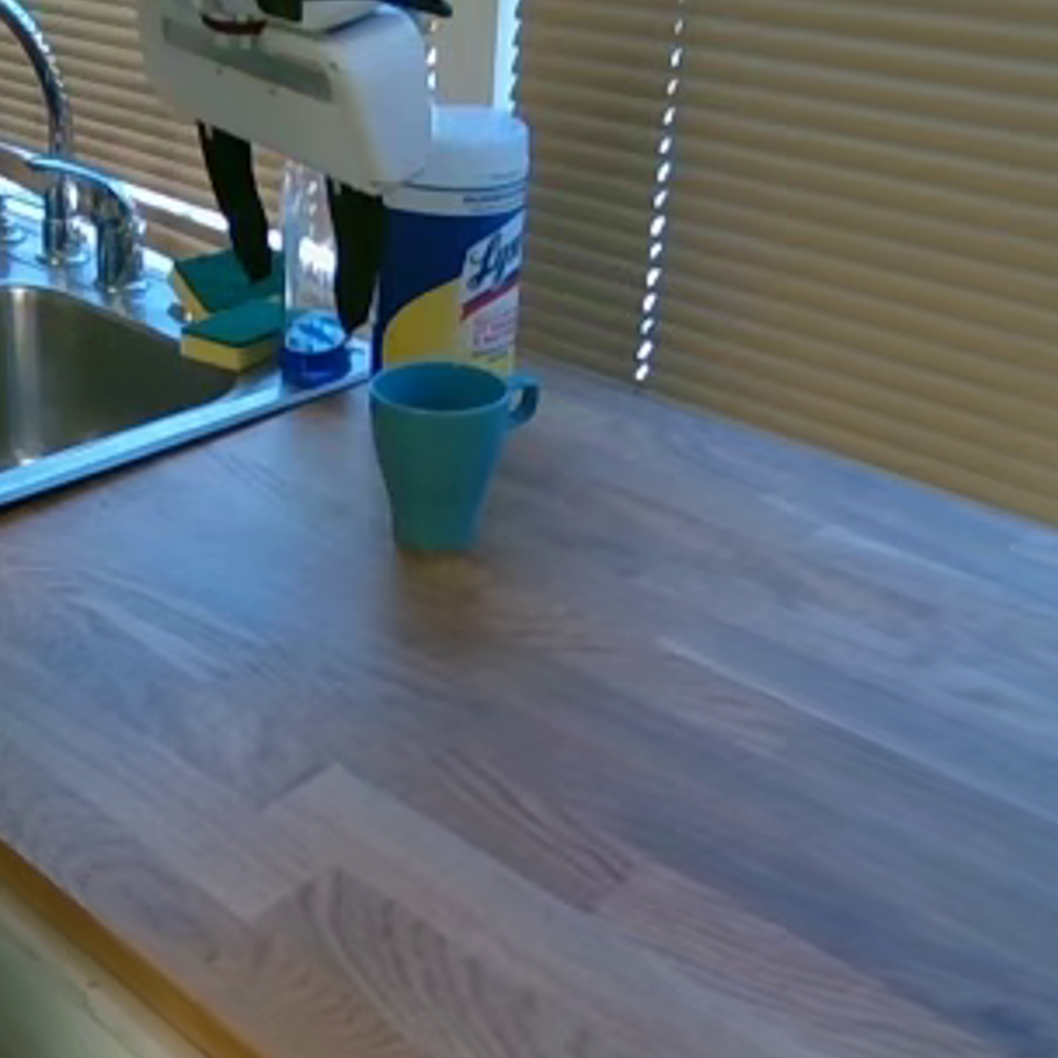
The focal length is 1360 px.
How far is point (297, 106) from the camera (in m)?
0.659
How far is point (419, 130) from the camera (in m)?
0.634
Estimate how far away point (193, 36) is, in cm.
70.4
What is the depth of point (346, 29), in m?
0.603
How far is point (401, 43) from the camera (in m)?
0.612
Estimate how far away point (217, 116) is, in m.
0.720
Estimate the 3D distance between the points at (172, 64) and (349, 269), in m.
0.150
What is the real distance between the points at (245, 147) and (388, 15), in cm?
15.3
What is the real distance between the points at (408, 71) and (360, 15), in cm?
3.4
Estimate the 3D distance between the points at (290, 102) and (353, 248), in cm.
7.8
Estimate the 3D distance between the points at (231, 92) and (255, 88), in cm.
2.3
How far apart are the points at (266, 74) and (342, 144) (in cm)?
5.9
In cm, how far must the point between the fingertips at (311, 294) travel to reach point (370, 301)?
5.0
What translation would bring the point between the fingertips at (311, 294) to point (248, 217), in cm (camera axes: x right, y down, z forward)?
-3.5, -4.3, -0.3
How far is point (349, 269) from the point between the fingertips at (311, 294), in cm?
6.7
